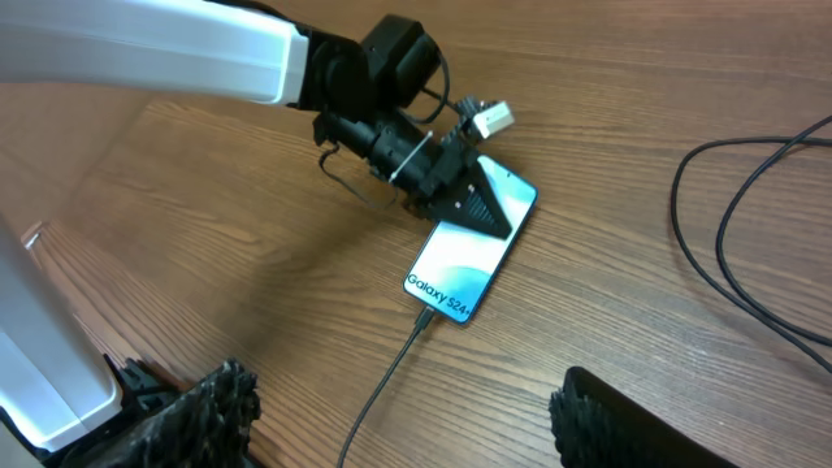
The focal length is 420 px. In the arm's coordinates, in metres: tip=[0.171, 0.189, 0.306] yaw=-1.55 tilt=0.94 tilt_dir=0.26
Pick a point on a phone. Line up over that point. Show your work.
Phone: pixel (463, 254)
Where the gripper would land: (524, 433)
Error right in the image: about -0.039 m
Error up in the image: about 0.158 m
Image right, in the arm's axes = (cos(yaw), sin(yaw)) = (cos(-1.55), sin(-1.55)) = (0.021, -1.000)
Image up, in the arm's axes = (-sin(yaw), cos(yaw)) = (1.000, 0.021)
Move = error right * image right + error up * image up = -0.039 * (0.021, -1.000) + 0.158 * (1.000, 0.021) = (0.157, 0.042) m
Target = tip + move = (0.171, 0.189) + (0.157, 0.042) = (0.328, 0.231) m
Distance to move = sqrt(0.157^2 + 0.042^2) = 0.163 m
Lined up before moving (within 0.02 m)? 0.163 >= 0.02, so no
